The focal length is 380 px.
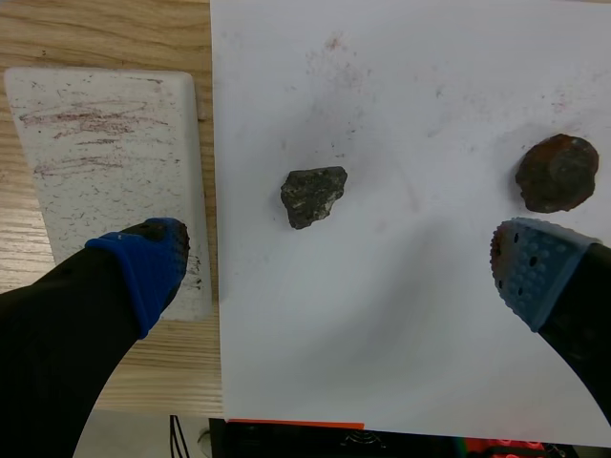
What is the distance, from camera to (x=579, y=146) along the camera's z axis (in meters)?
0.124

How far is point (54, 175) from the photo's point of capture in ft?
0.442

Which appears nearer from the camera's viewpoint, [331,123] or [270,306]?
[331,123]

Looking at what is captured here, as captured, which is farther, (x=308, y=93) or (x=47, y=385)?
(x=308, y=93)

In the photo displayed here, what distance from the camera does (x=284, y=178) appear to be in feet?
0.478

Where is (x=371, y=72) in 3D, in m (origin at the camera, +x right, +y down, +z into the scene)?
(0.022, -0.056, 0.128)

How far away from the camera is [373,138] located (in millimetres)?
138

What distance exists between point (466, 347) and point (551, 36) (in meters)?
0.132

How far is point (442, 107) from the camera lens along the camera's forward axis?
0.435ft

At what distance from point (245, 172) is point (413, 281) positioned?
8.5 centimetres

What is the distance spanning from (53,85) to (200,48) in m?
0.049

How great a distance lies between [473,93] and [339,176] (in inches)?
2.17

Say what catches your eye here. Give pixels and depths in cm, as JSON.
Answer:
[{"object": "white paper sheet", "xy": [382, 334], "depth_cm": 17.7}, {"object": "streaked white tile", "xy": [96, 172], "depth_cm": 13.4}]

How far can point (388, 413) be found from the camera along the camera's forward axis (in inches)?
7.86

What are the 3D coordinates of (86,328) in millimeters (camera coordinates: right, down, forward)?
(-44, 18, 73)

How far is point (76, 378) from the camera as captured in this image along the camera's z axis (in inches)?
2.79

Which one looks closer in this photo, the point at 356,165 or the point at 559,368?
the point at 356,165

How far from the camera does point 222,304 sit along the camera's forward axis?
172 millimetres
